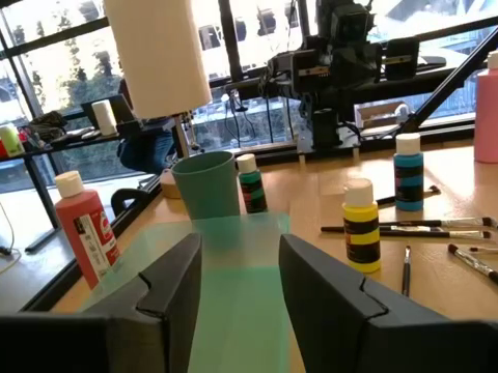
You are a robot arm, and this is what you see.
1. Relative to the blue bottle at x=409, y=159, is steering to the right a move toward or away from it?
Toward.
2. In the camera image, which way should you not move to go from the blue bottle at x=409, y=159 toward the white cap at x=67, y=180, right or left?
Right.
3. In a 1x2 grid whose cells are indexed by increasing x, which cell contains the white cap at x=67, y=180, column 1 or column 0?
Column 0.
